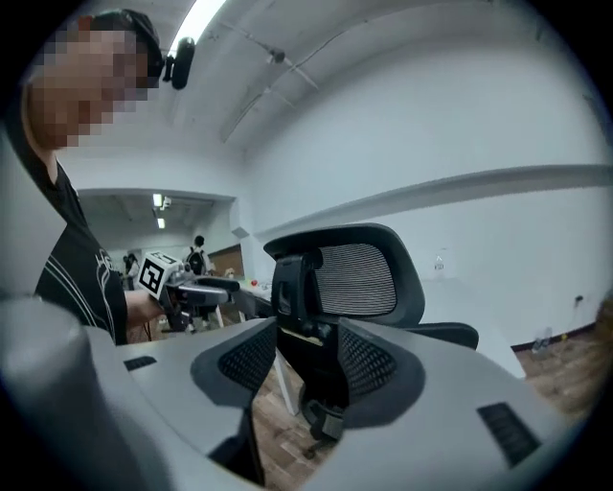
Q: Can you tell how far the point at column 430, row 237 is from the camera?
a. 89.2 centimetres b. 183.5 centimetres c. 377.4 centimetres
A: a. 89.2 centimetres
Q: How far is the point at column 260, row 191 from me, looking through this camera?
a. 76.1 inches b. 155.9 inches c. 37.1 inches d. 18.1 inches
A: a. 76.1 inches
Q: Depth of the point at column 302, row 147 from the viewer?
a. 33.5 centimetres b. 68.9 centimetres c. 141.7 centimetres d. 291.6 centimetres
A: c. 141.7 centimetres
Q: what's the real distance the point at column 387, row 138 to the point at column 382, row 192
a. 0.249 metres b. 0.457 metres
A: b. 0.457 metres
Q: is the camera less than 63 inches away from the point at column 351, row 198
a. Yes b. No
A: a. Yes
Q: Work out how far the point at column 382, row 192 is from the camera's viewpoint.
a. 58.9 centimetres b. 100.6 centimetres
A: b. 100.6 centimetres
